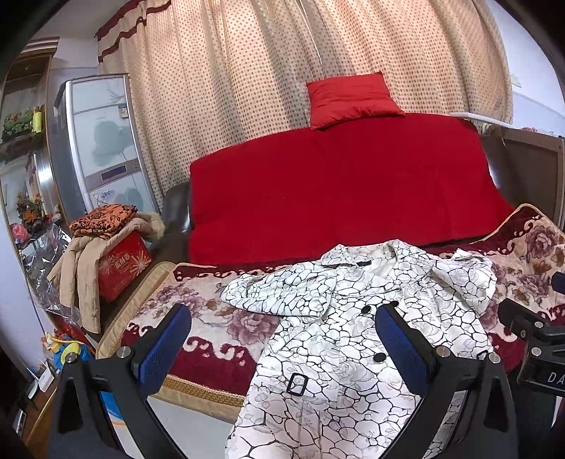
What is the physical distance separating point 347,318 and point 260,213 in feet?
1.83

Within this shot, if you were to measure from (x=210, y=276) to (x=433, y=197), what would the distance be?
885mm

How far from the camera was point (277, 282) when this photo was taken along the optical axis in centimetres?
57.0

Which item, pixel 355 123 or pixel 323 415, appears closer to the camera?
pixel 323 415

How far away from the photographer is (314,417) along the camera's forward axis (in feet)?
0.81

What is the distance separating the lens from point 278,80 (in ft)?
2.99

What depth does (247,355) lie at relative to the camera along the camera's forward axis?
413 millimetres

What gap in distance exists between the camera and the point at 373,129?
73.5 centimetres

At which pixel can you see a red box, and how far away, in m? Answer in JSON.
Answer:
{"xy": [122, 265], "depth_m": 0.692}

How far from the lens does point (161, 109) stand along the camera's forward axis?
1.03 m

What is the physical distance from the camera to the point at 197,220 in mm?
988

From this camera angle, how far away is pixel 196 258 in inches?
35.92

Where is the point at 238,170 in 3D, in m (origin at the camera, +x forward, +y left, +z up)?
(0.921, 0.197, 0.321)

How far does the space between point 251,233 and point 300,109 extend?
27.49 inches

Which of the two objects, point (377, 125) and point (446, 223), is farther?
point (377, 125)

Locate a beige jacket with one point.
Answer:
[81,268]

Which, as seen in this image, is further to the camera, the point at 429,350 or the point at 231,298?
the point at 231,298

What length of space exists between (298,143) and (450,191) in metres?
0.65

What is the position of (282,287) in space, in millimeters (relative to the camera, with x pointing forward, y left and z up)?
(549, 1, -117)
